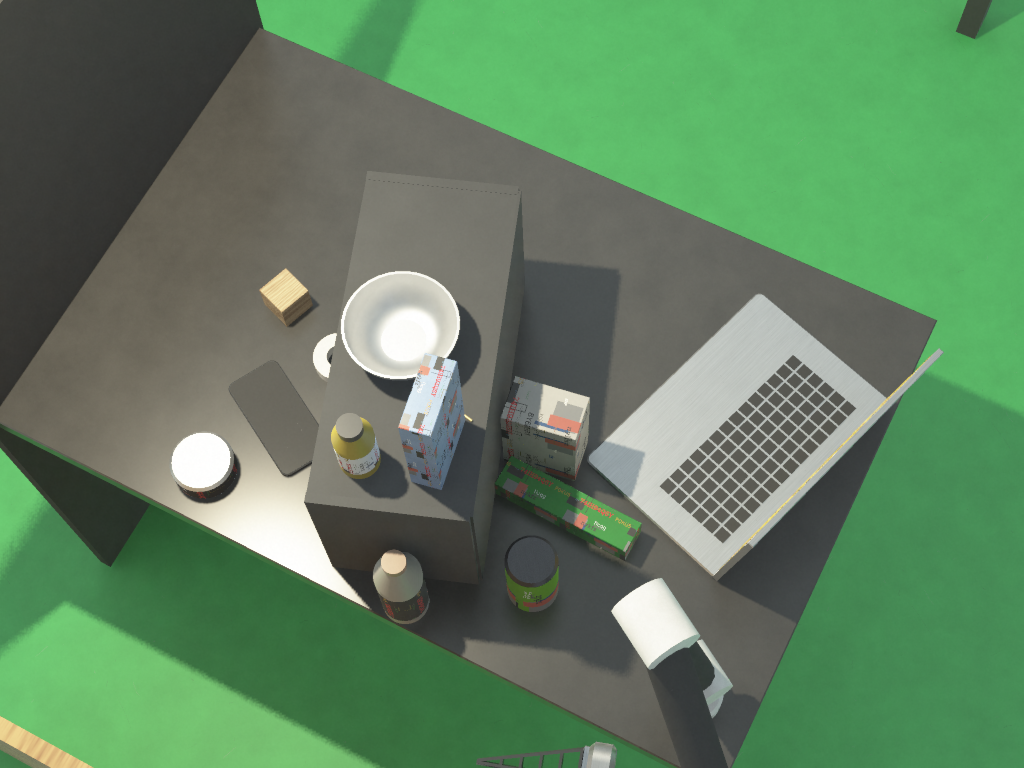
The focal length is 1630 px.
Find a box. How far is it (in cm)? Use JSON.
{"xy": [545, 427], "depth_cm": 201.8}
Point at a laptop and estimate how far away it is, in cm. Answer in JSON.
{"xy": [740, 434], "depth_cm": 215.7}
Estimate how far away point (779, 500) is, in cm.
212.0
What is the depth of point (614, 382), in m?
2.205
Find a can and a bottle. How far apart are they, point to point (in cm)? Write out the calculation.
Can: pixel (532, 573), depth: about 197.7 cm
Bottle: pixel (355, 446), depth: about 180.9 cm
Gap in the image plane: about 25.5 cm
Depth gap = 197.7 - 180.9 = 16.8 cm
Straight-line distance = sqrt(gap in the image plane^2 + depth gap^2) = sqrt(25.5^2 + 16.8^2) = 30.5 cm
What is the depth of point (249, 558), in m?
2.820
